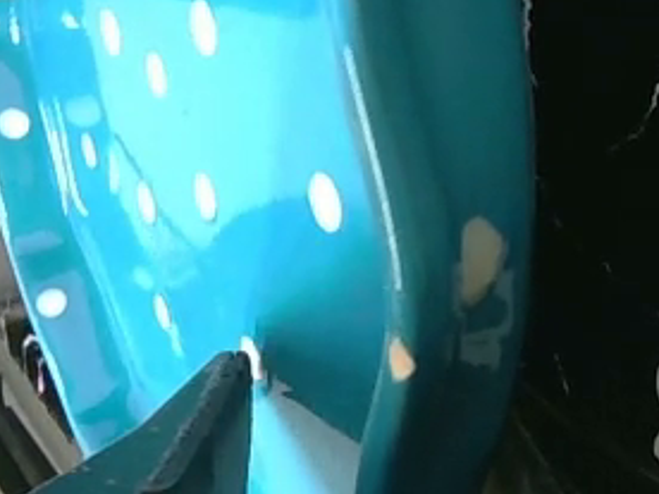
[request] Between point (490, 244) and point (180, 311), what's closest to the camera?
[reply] Between point (490, 244) and point (180, 311), the one that comes first in depth is point (490, 244).
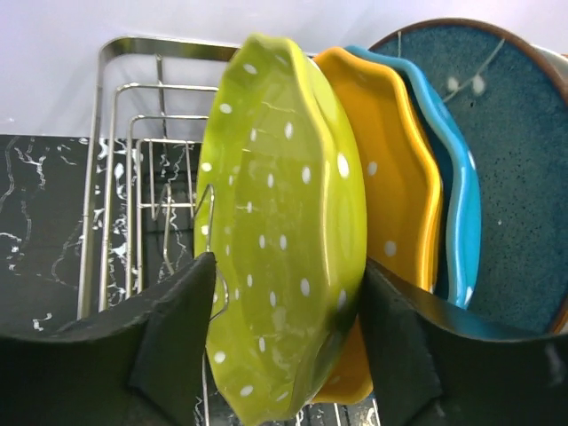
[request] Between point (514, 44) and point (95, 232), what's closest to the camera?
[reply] Between point (514, 44) and point (95, 232), the one that comes first in depth is point (514, 44).
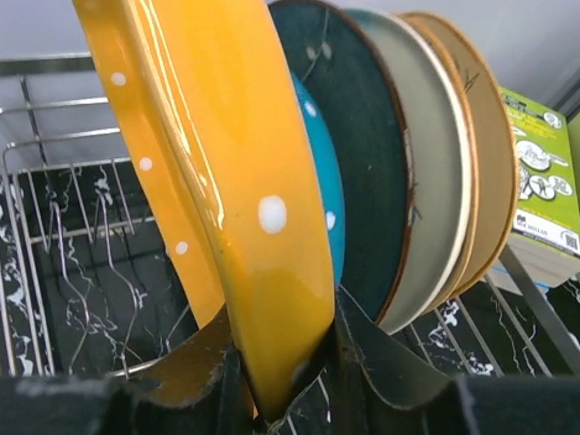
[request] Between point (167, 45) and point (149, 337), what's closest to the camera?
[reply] Between point (167, 45) and point (149, 337), the one that comes first in depth is point (167, 45).
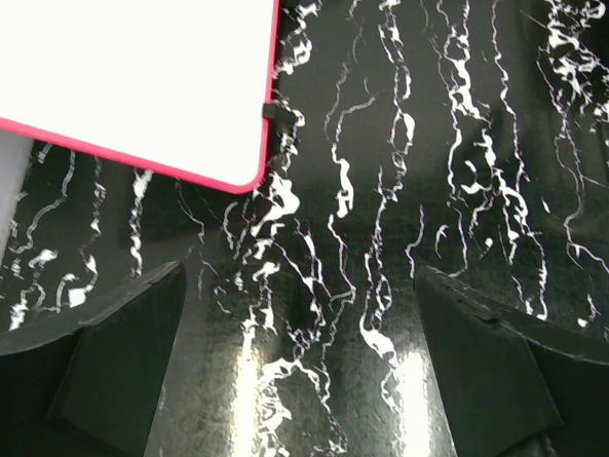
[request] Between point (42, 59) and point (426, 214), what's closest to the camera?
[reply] Between point (42, 59) and point (426, 214), the one that comes first in depth is point (42, 59).
